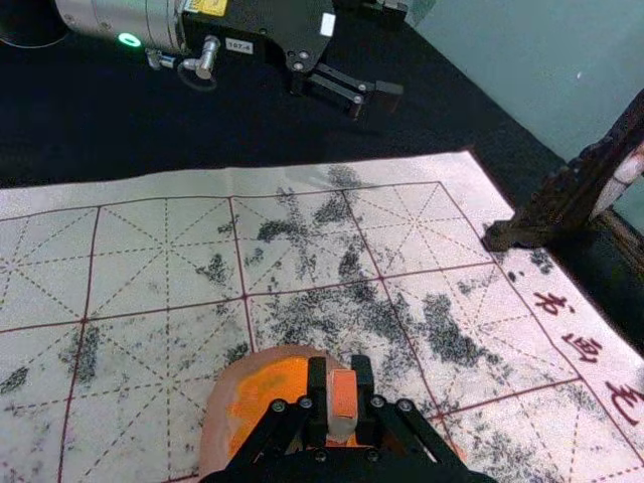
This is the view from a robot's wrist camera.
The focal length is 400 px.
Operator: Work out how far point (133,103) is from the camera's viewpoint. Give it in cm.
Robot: About 40 centimetres
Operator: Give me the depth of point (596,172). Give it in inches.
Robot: About 11 inches
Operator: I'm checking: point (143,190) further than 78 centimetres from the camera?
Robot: No
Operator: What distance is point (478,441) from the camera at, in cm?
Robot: About 22 centimetres
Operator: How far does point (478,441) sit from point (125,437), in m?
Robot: About 0.19 metres
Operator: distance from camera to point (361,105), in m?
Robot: About 0.25 metres
